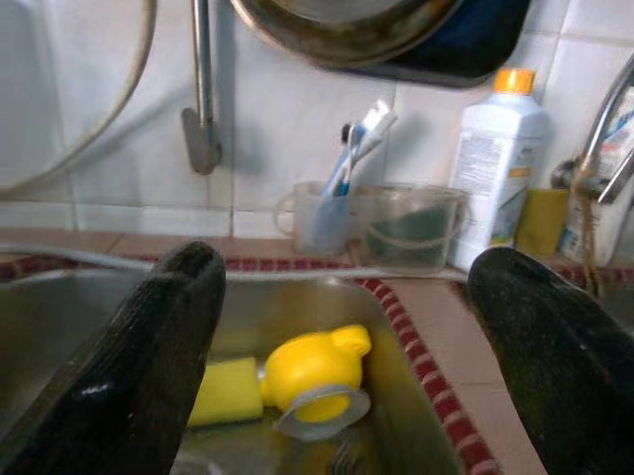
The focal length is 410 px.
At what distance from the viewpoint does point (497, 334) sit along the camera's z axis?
0.293 ft

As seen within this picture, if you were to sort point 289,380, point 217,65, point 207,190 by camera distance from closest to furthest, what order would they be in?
point 289,380 → point 217,65 → point 207,190

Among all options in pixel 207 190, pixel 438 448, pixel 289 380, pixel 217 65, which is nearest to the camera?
pixel 438 448

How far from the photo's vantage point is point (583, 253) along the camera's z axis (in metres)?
0.518

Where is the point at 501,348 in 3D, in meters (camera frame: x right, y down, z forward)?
(0.040, 0.024, 0.088)

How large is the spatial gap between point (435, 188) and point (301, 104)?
0.186m

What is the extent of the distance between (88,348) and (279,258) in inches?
15.66

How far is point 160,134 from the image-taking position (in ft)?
1.465

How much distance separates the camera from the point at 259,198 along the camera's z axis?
1.611ft

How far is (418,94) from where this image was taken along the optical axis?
0.472m

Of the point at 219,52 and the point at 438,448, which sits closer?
the point at 438,448

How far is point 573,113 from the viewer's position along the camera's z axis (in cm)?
50.9

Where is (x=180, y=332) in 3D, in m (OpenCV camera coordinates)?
(-0.026, 0.018, 0.074)

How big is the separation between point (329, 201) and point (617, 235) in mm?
381

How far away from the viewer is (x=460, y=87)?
1.556 feet

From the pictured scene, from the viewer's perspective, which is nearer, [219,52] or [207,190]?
[219,52]

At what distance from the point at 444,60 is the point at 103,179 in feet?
1.314

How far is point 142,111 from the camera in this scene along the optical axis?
1.425 ft

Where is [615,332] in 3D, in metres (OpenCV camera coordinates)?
(0.048, 0.016, 0.065)

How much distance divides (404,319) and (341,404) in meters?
0.109

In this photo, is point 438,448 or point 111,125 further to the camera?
point 111,125

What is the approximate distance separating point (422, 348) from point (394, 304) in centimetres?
6.9

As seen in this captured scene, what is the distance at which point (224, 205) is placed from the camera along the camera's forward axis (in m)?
0.488
